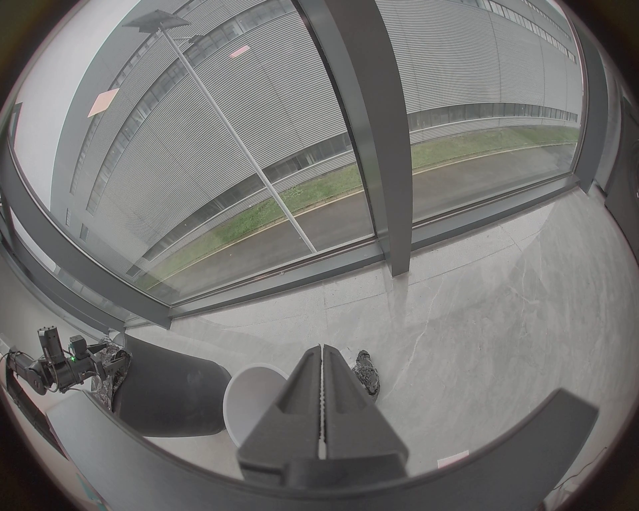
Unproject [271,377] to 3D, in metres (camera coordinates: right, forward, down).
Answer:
(-0.123, 0.384, 0.313)

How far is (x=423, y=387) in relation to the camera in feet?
1.193

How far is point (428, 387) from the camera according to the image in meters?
0.358

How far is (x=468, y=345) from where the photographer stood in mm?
368

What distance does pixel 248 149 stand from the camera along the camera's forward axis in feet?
1.236

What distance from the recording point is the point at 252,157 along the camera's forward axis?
1.286ft

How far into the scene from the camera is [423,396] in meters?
0.349

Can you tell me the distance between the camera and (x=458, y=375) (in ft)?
1.107

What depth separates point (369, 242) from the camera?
0.645m

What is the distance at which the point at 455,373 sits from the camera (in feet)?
1.130
